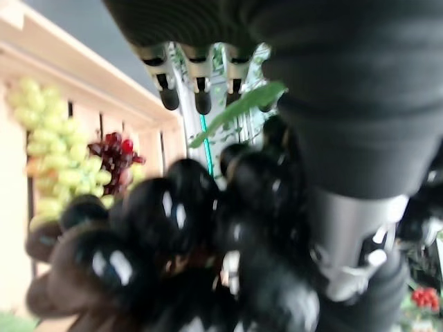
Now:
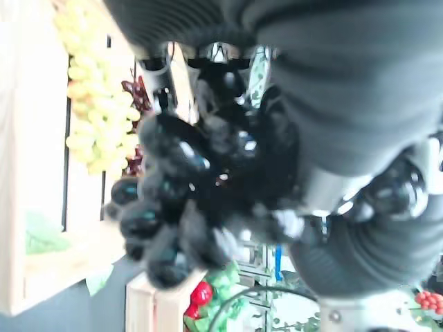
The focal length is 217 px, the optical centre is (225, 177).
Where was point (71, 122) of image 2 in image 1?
[34, 202]
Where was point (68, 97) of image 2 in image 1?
[29, 177]
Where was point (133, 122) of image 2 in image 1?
[105, 187]
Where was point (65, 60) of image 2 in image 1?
[21, 138]
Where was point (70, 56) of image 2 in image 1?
[28, 132]
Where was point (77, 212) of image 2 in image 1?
hidden
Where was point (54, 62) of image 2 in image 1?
[10, 141]
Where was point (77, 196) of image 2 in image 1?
hidden
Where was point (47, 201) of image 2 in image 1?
[13, 296]
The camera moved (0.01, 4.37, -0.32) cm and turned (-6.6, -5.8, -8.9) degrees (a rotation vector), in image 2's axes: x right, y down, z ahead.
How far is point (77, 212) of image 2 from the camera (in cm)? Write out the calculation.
Match in image 1: hidden, so can't triangulate
Estimated depth: about 38.1 cm
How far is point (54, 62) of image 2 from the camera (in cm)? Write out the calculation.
Match in image 1: (10, 141)
Lens distortion: small
With the camera's turn undone = (10, 141) rotated by (6.6, 5.8, 8.9) degrees = (53, 89)
Shift in y = 89 - 62 = 27 px
Pixels from centre = 89 - 177 = -88 px
Depth = (focal length * move down - pixels from centre * move ahead) / shift = (217 * 4.37 - (-88) * (-0.32)) / 27 = (948.29 - 28.16) / 27 = 920.13 / 27 = 34.1 cm
